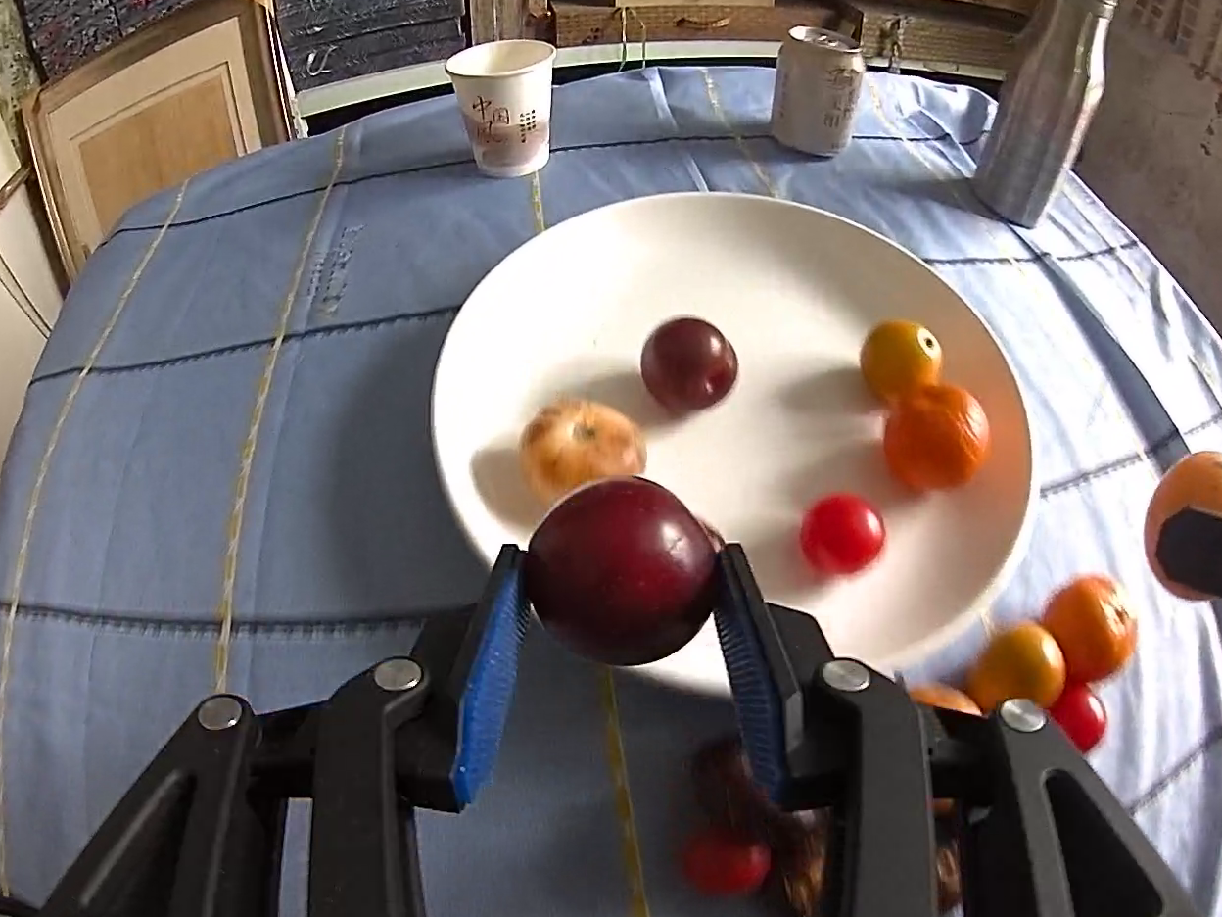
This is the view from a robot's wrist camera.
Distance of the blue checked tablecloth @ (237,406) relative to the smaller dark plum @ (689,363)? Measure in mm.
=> 231 mm
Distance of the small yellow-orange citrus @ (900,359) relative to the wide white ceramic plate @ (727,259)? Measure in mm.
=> 114 mm
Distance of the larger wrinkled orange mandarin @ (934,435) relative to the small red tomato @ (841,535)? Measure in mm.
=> 56 mm
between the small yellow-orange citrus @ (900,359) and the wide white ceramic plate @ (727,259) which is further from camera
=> The wide white ceramic plate
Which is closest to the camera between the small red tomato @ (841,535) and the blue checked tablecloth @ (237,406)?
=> The small red tomato
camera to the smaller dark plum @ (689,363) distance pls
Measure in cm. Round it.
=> 23 cm
